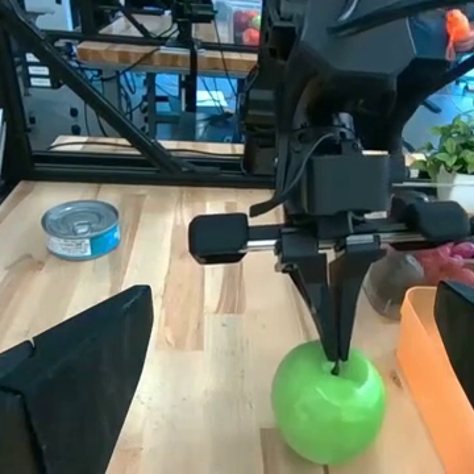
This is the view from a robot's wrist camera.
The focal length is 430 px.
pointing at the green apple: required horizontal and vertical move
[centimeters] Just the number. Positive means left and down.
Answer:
-3.2, 14.8
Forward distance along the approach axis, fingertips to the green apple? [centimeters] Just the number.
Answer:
13.1
